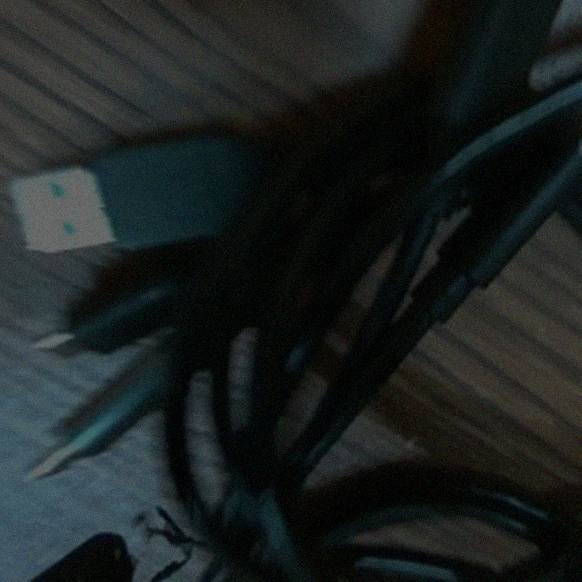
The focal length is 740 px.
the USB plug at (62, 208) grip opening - 1.7 centimeters
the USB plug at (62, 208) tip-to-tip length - 4.3 centimeters
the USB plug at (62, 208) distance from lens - 11.9 centimeters
